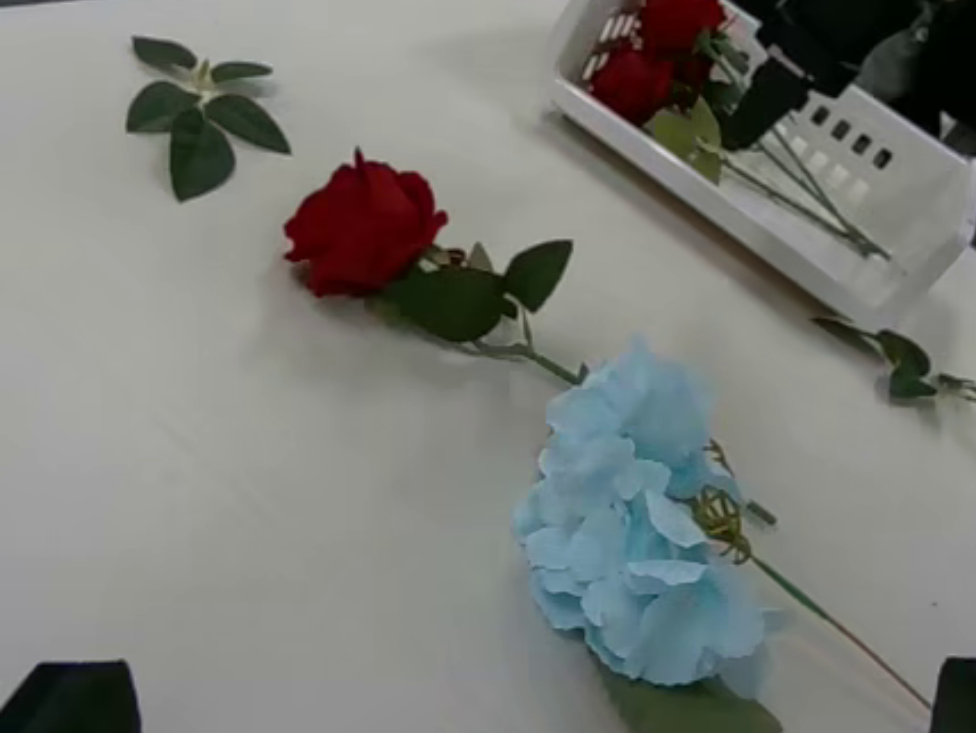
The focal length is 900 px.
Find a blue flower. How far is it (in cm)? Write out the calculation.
Pixel: (638, 517)
Opposite edges: (590, 373), (671, 688)
Apparent span = √((671 - 590)² + (688 - 373)²) = 325 px
True span ≈ 14.0 cm
Depth = focal length · true span / apparent span = 900 · 14.0 / 325 = 38.8 cm
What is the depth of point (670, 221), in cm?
72.7
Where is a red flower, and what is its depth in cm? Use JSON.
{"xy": [365, 219], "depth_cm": 44.0}
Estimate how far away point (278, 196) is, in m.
0.52
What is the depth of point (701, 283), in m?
0.67
